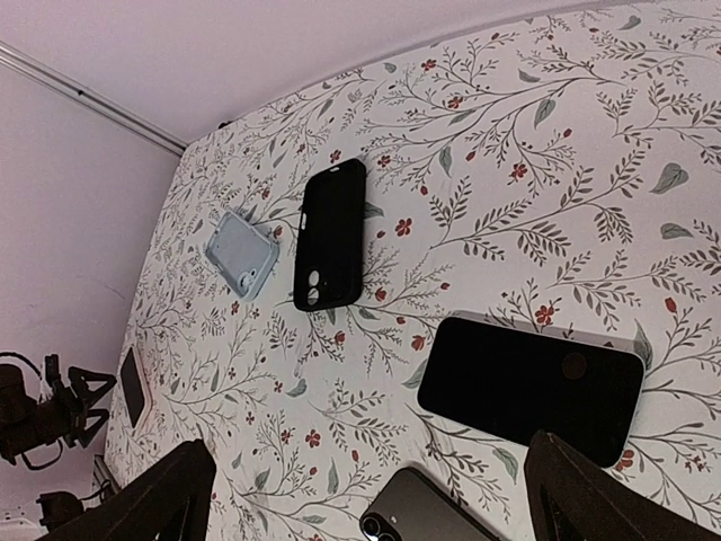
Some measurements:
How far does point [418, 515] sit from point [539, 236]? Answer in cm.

about 21.4 cm

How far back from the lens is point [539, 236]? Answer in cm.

about 24.9 cm

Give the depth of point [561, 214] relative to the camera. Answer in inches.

about 9.6 in

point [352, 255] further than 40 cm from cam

no

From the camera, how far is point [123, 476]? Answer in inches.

about 20.8 in

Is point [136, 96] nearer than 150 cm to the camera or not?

yes

